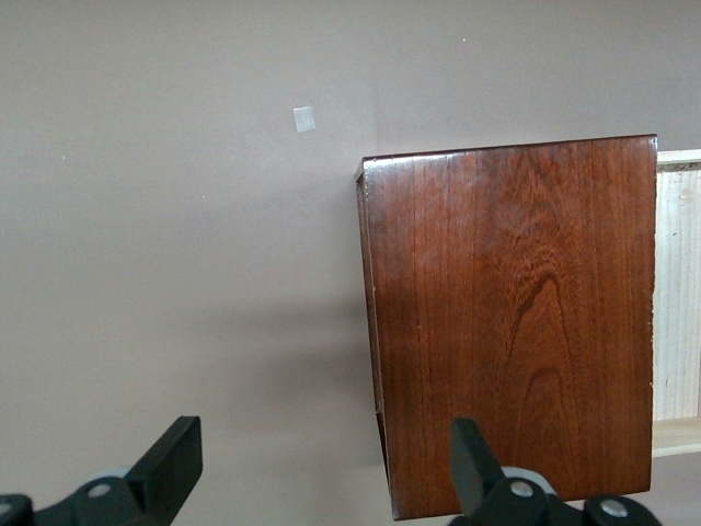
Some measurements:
<question>Guess how far the point at column 364, row 384 is from the lens. (Unit: inches)</question>
<answer>23.8 inches</answer>
<question>The point at column 391, row 305 — depth? (Unit: inches)</question>
<answer>14.7 inches</answer>
<question>i need the depth for the box located at column 515, row 317
(Unit: inches)</question>
<answer>15.0 inches</answer>
<question>How far is the point at column 78, row 185 from where the picture was taken? (Unit: inches)</question>
<answer>21.6 inches</answer>
<question>How far away from the viewer does the point at column 34, row 226 sit? (Unit: inches)</question>
<answer>21.8 inches</answer>
<question>Estimate the camera's range to the point at column 100, row 409. (Unit: inches)</question>
<answer>23.3 inches</answer>
